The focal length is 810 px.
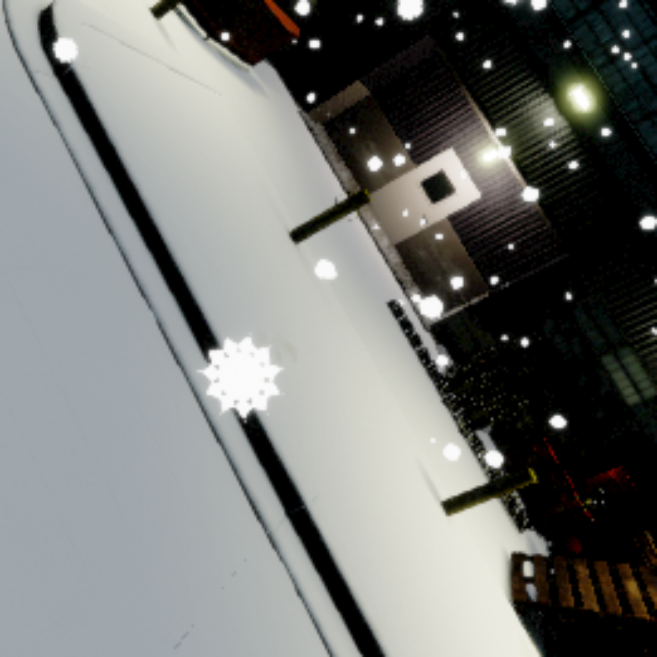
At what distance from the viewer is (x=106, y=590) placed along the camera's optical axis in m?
4.21

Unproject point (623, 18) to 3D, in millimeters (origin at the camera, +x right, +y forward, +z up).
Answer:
(6143, 19048, 6810)

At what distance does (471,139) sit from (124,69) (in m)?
14.8

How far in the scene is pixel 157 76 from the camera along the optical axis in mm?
9140

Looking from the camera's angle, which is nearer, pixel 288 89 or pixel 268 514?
pixel 268 514

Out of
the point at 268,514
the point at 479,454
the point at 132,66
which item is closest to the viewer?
the point at 268,514

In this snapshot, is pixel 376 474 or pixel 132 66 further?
pixel 376 474

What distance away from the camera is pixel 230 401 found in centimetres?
153

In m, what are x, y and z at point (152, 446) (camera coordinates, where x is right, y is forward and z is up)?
(-1.20, 5.35, -0.79)

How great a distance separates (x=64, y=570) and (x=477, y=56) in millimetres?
17889

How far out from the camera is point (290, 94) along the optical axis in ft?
66.8

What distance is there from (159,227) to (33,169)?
4.39 ft

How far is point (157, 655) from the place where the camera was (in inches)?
172

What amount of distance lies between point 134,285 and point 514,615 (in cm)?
790

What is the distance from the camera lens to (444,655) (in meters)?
8.11

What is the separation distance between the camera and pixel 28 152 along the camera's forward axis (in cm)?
573

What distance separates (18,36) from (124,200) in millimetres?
1707

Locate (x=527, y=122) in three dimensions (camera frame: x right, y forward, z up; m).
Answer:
(4.27, 19.47, 4.74)

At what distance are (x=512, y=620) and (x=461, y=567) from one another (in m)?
1.55

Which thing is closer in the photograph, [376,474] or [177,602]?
[177,602]

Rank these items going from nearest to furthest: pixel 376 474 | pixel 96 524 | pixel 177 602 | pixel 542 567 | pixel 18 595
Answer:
pixel 18 595, pixel 96 524, pixel 177 602, pixel 376 474, pixel 542 567

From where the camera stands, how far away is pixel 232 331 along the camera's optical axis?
282 inches

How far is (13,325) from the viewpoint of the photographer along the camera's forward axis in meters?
4.49
